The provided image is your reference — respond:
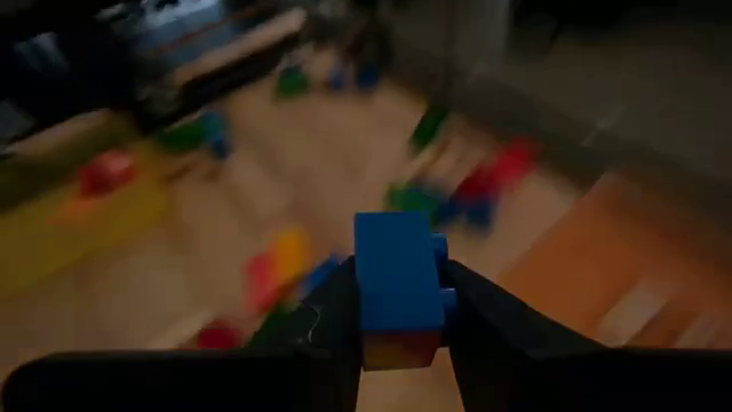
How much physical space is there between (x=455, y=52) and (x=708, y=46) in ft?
4.120

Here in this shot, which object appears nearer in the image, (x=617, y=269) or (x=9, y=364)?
(x=617, y=269)

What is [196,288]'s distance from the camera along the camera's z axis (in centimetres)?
41.8

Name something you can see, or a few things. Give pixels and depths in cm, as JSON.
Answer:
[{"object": "blue brick", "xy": [397, 275], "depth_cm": 8.7}]

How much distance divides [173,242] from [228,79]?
34.6cm

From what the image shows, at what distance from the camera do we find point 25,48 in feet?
2.454

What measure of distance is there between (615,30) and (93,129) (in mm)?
2532

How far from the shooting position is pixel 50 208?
0.531m

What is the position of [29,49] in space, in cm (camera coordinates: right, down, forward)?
(-69.2, -32.2, 75.1)

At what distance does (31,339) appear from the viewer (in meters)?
0.409

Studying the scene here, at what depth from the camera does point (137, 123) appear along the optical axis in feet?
1.973

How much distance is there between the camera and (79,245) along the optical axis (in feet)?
1.561

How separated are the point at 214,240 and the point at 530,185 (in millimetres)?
386

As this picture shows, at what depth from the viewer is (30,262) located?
47.4 cm

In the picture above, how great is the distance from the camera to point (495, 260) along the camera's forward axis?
38.5 centimetres

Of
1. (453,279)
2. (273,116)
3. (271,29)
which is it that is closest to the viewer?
(453,279)

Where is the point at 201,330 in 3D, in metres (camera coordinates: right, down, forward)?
(-0.166, 0.120, 0.365)

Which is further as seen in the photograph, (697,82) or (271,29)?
(697,82)
